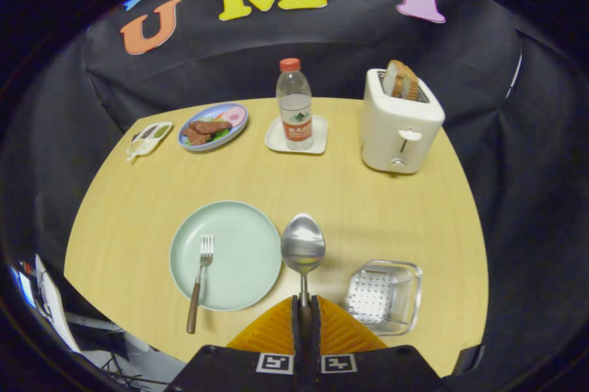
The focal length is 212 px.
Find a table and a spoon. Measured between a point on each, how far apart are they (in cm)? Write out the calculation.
Table: pixel (344, 194), depth ≈ 38.8 cm
Spoon: pixel (303, 246), depth ≈ 15.8 cm
Difference in the image plane ≈ 9.0 cm
Depth difference = 38.8 - 15.8 = 23.0 cm
Total distance = sqrt(difference in the image plane^2 + depth difference^2) = sqrt(9.0^2 + 23.0^2) = 24.7 cm
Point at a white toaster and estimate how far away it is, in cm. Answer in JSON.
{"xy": [399, 129], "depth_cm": 29.7}
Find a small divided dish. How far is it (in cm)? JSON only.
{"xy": [148, 137], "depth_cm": 49.7}
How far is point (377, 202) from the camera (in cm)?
37.7
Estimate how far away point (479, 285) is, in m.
0.274
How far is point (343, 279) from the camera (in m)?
0.308
